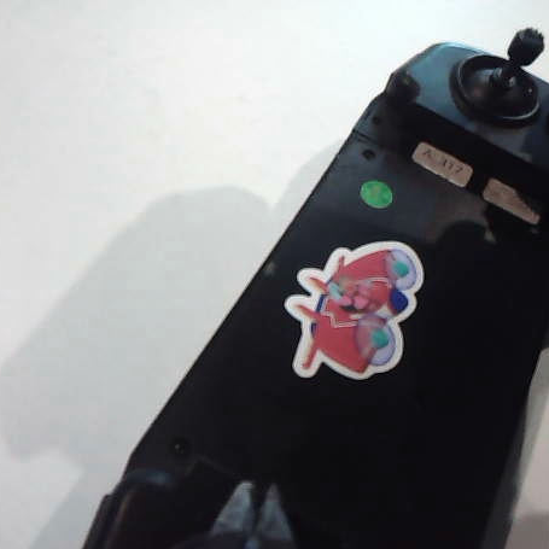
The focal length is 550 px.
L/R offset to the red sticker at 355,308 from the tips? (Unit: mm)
21mm to the right.

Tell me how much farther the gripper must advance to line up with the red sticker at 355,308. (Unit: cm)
6.0cm.

